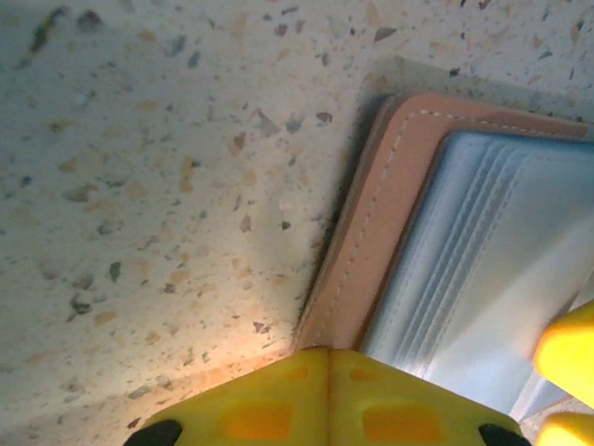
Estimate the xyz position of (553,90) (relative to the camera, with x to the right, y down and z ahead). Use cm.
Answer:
(5.3, -2.7, 9.1)

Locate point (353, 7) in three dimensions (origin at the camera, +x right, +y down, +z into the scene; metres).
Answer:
(0.008, -0.029, 0.060)

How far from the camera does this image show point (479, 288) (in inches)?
3.80

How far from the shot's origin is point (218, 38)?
2.13 inches

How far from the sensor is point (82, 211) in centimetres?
5.7

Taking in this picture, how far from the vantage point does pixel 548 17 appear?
80 mm

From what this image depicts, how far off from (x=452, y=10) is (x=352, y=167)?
0.029 meters

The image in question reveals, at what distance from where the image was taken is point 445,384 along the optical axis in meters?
0.111

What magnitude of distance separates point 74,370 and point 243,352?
0.091 feet

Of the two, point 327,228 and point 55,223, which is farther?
point 327,228

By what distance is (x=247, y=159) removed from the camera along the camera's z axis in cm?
6.5

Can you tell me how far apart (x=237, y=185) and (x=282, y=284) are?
0.022m

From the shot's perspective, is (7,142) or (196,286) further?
(196,286)

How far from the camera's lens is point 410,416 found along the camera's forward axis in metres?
0.070

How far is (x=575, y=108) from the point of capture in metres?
0.099

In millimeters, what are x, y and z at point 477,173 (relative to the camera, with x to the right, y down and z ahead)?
(32, -9, 79)

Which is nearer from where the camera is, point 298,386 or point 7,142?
point 7,142

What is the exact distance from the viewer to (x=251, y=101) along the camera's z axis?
0.198 ft

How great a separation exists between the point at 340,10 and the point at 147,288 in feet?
0.154

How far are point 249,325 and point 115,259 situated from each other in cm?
2.8
